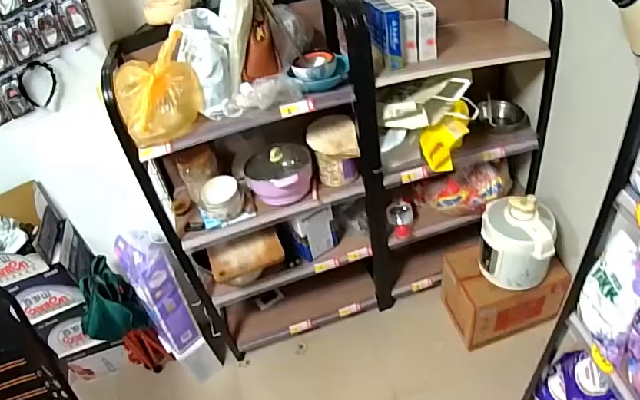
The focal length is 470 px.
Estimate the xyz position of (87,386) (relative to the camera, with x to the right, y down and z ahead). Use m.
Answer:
(-1.150, 0.839, 1.942)

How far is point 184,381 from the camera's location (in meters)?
1.917

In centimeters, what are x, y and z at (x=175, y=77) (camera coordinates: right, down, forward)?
(-39.0, -33.5, 119.6)

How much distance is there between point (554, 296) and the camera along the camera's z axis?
5.667 feet

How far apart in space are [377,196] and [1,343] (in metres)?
1.291

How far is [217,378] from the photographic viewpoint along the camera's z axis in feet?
6.258

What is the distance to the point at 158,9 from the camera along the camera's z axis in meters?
1.308

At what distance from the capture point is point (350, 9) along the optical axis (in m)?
1.236

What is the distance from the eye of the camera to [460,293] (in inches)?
69.61

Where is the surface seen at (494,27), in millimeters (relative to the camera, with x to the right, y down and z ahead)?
(635, -679, 1623)

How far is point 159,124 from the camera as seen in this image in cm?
120.9

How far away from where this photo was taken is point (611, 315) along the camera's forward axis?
914 mm

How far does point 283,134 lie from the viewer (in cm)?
155.7
